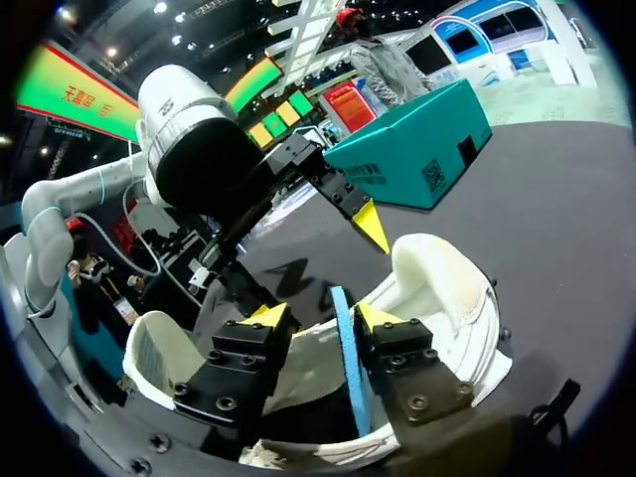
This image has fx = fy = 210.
Pixel (183,132) and pixel (195,252): distance? [meters]
Answer: 2.46
Is pixel (307,171) or pixel (146,290) the nearer one?
Answer: pixel (307,171)
How far away does pixel (319,93) sit from the point where this was shot? [meters]
Answer: 6.71
Distance, pixel (319,93) to pixel (307,171)? [meters]
Answer: 8.24
Pixel (183,132) and pixel (195,252): which is further from the camera?
Answer: pixel (195,252)
